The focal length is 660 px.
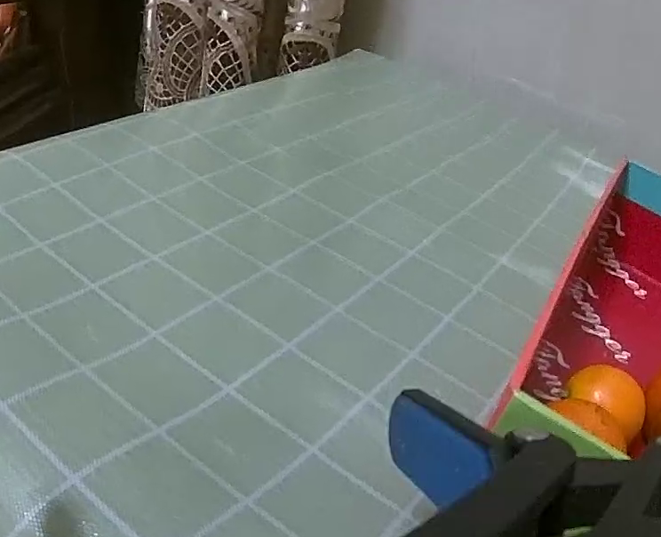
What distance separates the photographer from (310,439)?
21.3 centimetres

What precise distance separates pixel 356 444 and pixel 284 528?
0.044 m

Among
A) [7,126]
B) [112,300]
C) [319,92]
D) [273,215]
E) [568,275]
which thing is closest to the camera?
[568,275]

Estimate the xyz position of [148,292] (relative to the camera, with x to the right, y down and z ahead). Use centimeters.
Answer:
(-7.2, 1.0, 25.6)

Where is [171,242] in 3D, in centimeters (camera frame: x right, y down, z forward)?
(-7.1, -1.2, 29.0)

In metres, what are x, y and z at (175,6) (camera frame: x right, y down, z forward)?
(-0.145, -0.257, 0.602)

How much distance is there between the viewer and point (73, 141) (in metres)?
0.349

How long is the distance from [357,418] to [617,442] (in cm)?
9.0

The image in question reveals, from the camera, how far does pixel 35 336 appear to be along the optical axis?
0.218 metres

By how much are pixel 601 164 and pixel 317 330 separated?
35.4cm

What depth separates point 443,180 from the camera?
16.09 inches

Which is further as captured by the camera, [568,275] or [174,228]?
[174,228]

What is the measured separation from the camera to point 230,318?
9.99 inches

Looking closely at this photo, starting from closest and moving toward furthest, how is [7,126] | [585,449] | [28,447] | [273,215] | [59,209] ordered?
[585,449] < [28,447] < [59,209] < [273,215] < [7,126]

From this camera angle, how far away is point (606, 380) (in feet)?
0.723

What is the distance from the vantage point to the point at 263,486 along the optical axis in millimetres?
191

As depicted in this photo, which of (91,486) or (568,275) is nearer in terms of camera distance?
(91,486)

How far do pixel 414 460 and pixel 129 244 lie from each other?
0.622 ft

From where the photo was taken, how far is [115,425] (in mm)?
195

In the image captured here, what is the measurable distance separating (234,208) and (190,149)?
0.211 feet

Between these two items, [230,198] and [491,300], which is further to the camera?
[230,198]

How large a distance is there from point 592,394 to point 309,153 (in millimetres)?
239

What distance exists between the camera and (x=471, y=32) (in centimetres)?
60.9
